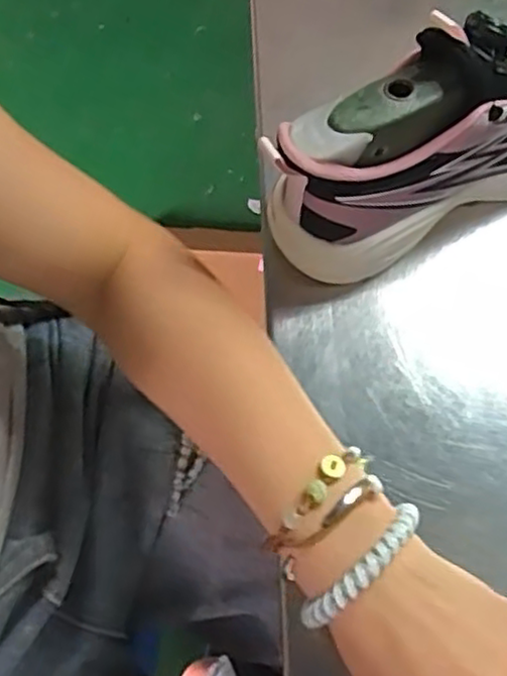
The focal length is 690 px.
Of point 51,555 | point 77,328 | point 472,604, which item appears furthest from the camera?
point 77,328

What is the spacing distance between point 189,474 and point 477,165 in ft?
0.844

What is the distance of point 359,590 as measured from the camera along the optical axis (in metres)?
0.309

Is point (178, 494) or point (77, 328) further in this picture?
point (77, 328)

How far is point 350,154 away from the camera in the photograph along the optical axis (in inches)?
13.16

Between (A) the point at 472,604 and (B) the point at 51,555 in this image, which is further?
(B) the point at 51,555

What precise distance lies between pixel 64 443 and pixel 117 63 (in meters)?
1.286

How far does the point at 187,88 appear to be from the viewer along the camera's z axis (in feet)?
4.673

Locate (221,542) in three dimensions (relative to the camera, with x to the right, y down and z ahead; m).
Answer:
(-0.020, 0.119, 0.455)

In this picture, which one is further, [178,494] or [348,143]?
[178,494]

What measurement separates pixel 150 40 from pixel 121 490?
1322 mm

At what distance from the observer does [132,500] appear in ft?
1.533

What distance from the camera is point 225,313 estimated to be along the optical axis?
350 mm

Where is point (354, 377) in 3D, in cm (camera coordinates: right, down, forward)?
(5.8, 1.9, 40.6)

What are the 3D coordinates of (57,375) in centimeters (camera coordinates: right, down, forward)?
(-13.7, 2.2, 49.8)

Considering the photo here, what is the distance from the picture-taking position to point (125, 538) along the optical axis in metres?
0.475

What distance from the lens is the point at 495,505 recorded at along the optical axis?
379 millimetres

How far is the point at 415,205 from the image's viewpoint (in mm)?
378

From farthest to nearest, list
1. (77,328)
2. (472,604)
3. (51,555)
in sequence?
(77,328) > (51,555) > (472,604)

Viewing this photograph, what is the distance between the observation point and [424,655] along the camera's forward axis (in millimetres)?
297

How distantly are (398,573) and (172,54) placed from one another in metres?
1.397

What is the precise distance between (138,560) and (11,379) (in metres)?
0.140

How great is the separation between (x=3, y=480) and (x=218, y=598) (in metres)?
0.147
